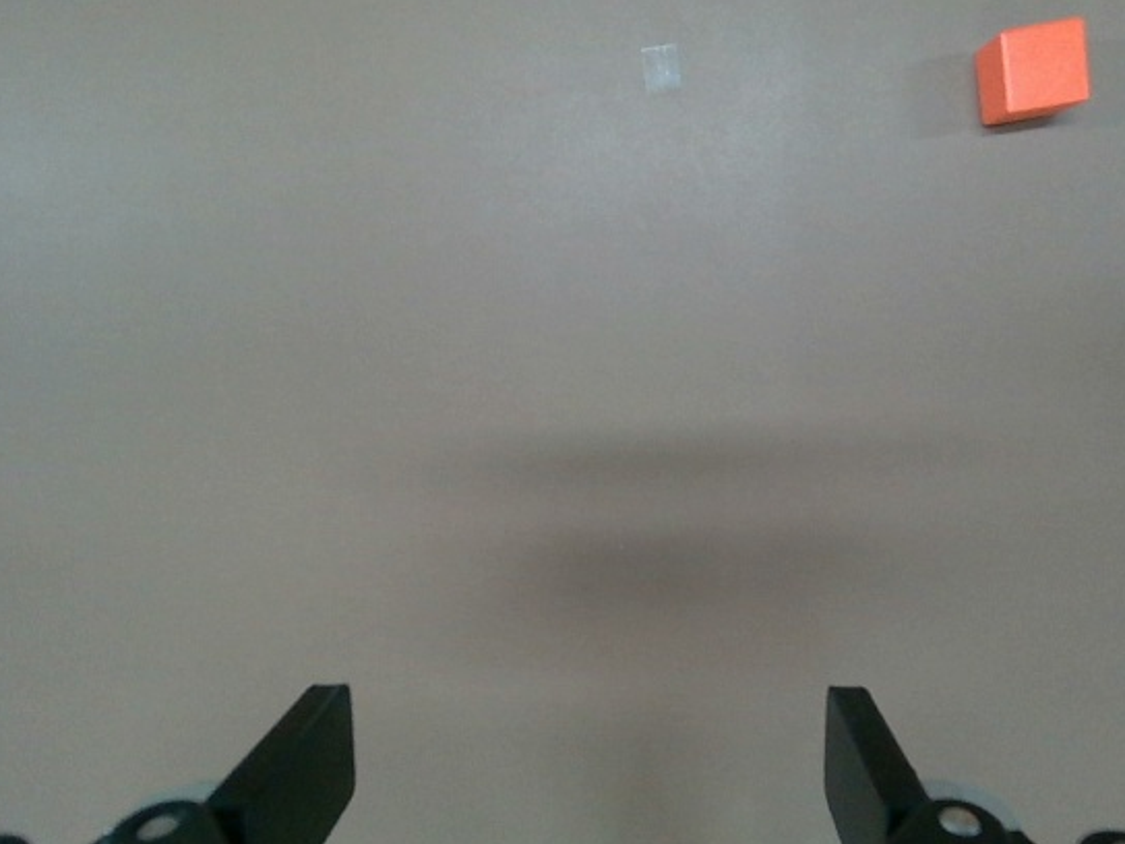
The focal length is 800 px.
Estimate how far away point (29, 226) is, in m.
0.59
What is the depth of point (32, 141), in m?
0.58
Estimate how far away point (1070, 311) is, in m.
0.55
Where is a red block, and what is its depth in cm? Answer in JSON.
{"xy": [1035, 67], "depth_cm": 48.1}
